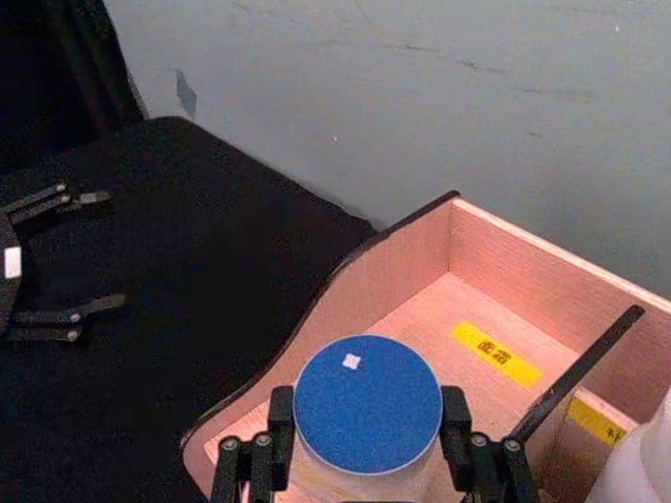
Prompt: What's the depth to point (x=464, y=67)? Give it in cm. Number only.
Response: 31.0

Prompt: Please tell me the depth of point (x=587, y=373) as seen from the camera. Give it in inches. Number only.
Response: 7.0

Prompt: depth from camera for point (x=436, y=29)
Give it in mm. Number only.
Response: 311

